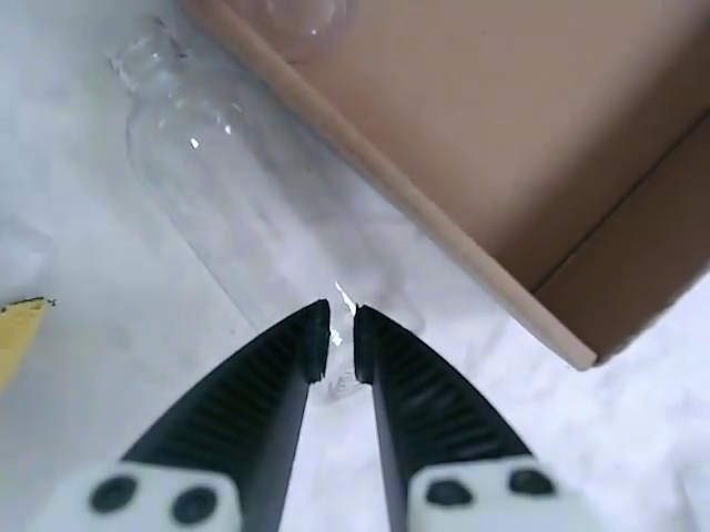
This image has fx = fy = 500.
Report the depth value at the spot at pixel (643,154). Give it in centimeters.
The depth is 17 centimeters.
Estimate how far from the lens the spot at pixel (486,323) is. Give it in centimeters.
The spot at pixel (486,323) sits about 18 centimeters away.
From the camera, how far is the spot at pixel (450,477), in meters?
0.08 meters from the camera.
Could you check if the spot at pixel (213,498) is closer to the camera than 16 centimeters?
Yep.
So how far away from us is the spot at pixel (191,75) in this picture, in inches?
The camera is 6 inches from the spot at pixel (191,75).
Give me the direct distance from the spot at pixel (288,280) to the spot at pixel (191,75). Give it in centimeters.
I'd say 7 centimeters.
